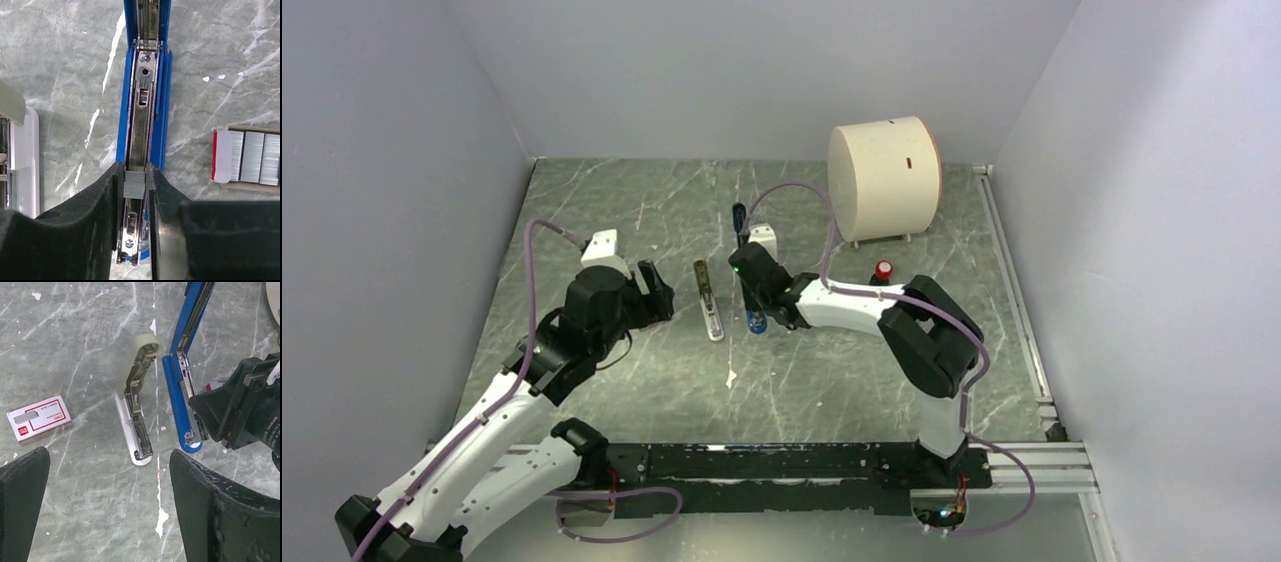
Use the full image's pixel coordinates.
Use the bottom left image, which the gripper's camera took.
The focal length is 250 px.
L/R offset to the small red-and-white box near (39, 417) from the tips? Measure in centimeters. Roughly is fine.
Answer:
9 cm to the left
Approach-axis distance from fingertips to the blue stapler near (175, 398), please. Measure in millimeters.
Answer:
about 189 mm
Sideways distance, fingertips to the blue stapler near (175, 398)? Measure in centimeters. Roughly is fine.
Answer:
9 cm to the right
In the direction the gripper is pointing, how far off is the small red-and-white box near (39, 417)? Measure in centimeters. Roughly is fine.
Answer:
about 12 cm
